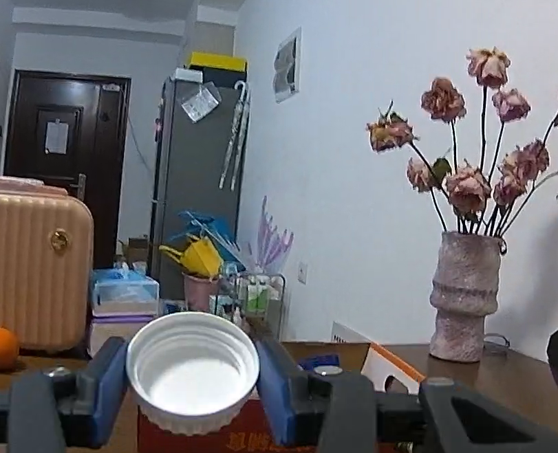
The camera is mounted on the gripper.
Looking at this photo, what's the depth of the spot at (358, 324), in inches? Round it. 68in
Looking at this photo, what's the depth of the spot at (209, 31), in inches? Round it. 154in
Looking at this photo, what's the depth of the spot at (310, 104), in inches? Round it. 91in
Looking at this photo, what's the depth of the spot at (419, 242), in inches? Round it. 57in
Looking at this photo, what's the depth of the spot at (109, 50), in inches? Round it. 180in
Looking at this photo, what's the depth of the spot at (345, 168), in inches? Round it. 77in
